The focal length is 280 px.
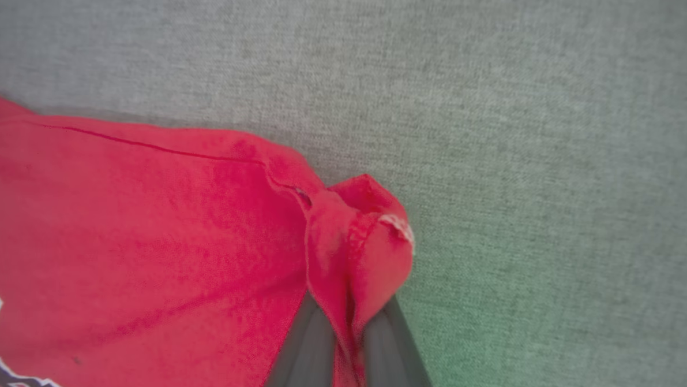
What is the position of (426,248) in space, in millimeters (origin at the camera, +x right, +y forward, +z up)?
(30, 101, -20)

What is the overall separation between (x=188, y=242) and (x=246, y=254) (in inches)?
1.01

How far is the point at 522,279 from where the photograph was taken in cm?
9.5

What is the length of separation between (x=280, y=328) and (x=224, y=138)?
0.076 metres

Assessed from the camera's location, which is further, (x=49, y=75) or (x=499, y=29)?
(x=49, y=75)

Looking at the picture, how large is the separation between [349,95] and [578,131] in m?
0.078

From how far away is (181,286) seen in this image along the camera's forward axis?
115 mm

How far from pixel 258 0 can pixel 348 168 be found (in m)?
0.075

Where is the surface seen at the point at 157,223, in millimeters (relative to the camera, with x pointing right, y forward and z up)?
(-77, 116, -12)

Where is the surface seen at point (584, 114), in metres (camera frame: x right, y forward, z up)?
(0.080, 0.093, 0.026)

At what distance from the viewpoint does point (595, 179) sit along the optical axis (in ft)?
0.301

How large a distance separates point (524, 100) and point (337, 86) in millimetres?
65

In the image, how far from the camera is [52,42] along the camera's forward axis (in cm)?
13.6

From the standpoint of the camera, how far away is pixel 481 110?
98mm

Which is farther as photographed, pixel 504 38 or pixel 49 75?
pixel 49 75

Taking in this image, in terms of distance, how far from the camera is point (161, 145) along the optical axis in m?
0.115

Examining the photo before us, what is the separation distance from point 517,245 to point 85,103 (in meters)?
0.190

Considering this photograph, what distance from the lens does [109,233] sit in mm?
120

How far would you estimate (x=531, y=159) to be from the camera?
0.312 ft

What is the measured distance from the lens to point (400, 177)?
10.3cm
